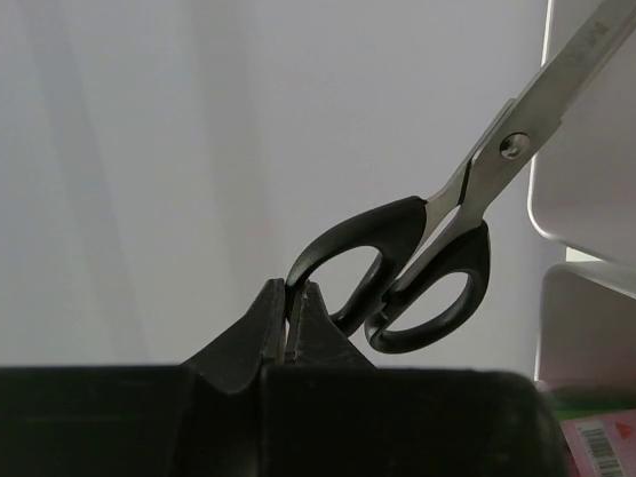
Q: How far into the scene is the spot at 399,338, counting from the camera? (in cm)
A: roughly 16.2 centimeters
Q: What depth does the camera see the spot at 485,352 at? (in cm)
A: roughly 54.3 centimeters
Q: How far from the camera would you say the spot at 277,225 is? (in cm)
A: roughly 51.5 centimeters
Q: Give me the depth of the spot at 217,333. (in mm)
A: roughly 564 millimeters
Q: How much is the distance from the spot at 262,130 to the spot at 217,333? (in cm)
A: roughly 25.8 centimeters
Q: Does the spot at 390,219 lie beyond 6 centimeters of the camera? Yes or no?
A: yes
